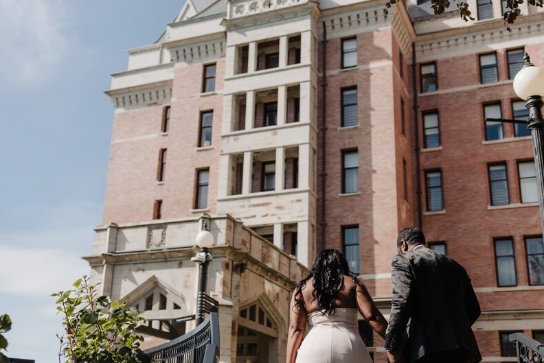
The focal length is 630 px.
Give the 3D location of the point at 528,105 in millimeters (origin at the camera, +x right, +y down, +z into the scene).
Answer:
(3593, -1068, 8851)

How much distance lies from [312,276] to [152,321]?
16.7m

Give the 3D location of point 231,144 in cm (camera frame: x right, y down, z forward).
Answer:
(-189, -174, 2968)

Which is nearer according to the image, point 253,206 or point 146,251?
point 146,251

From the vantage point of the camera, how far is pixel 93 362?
20.9 feet

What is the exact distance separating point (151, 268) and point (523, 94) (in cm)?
1275

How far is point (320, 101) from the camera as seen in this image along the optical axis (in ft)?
99.5

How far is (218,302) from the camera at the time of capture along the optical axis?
1690cm

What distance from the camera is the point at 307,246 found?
2653cm

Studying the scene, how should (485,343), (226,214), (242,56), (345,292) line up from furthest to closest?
(242,56), (485,343), (226,214), (345,292)

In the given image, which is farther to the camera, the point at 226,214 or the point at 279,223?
the point at 279,223

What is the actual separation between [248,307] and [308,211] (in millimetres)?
8345

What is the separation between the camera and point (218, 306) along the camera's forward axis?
55.4ft

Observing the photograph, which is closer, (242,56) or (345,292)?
(345,292)

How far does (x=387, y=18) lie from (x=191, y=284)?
18.0 m

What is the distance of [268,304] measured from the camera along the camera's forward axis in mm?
20427

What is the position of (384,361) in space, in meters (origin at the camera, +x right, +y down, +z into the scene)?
(4.53, 7.21, 25.24)

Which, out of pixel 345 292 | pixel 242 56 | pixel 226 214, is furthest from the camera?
pixel 242 56

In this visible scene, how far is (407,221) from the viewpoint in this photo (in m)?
28.6

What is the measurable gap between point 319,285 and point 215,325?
1483 millimetres

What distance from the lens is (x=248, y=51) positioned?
31885 mm

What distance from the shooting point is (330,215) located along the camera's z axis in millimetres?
28106

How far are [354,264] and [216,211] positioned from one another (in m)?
6.80
